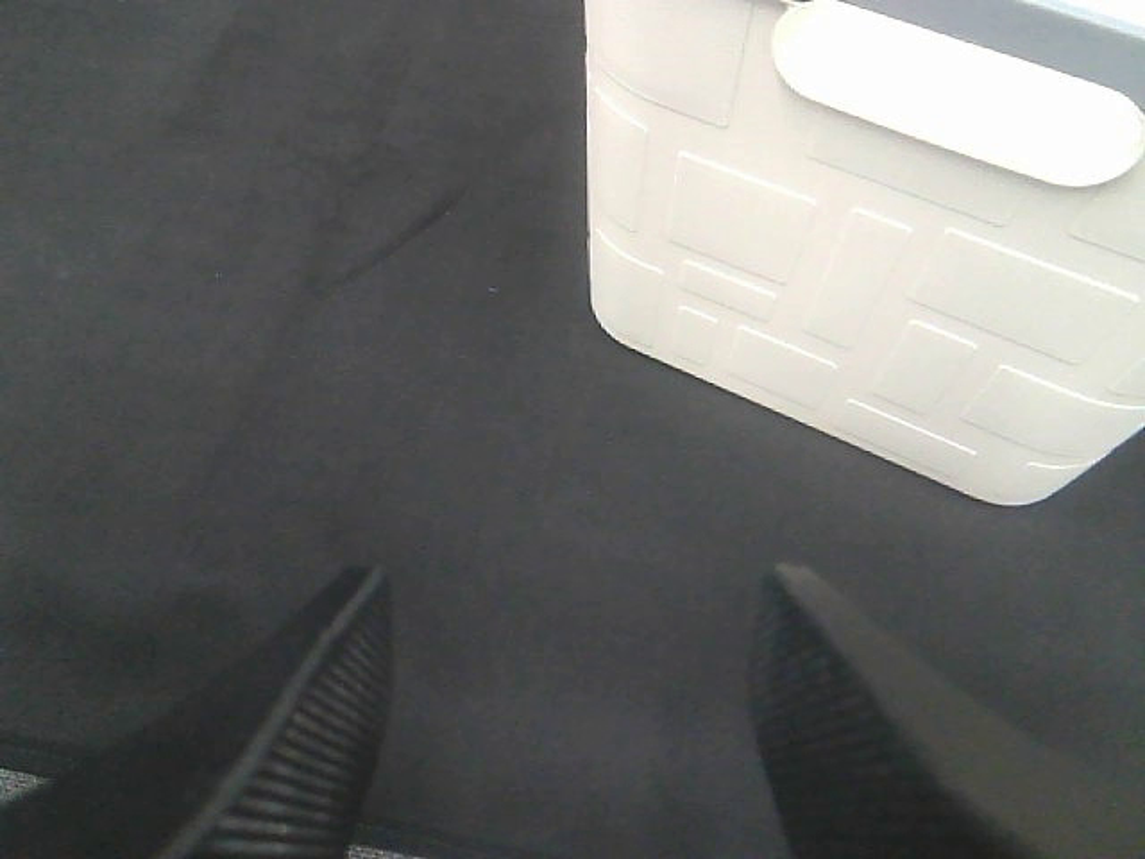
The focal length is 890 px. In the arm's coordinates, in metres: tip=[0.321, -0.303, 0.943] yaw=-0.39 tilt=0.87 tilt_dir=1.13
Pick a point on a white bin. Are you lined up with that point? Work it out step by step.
White bin: at (841, 306)
Going straight down, the gripper lands at: (517, 792)
Error right in the picture: about 0.102 m
Error up in the picture: about 0.141 m
Picture right, in the arm's axes = (cos(yaw), sin(yaw)) = (cos(-0.39), sin(-0.39)) = (0.925, -0.380)
Picture up, in the arm's axes = (-sin(yaw), cos(yaw)) = (0.380, 0.925)
Move = error right * picture right + error up * picture up = 0.102 * (0.925, -0.380) + 0.141 * (0.380, 0.925) = (0.148, 0.092) m
Goal = tip + move = (0.321, -0.303) + (0.148, 0.092) = (0.469, -0.211) m
Length of the move = sqrt(0.148^2 + 0.092^2) = 0.174 m
Lined up (within 0.02 m)? 0.174 >= 0.02, so no
